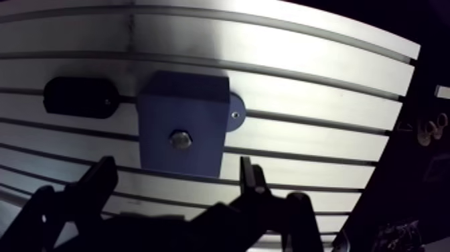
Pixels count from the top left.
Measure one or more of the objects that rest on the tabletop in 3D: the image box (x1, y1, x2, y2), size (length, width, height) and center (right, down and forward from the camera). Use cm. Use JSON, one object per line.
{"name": "blue box", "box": [137, 71, 230, 178], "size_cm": [7.5, 7.3, 7.1], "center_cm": [-3.6, -0.7, 24.3]}
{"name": "black plastic part", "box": [44, 77, 120, 119], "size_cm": [10.1, 4.2, 1.7], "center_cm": [-16.6, -3.5, 26.0]}

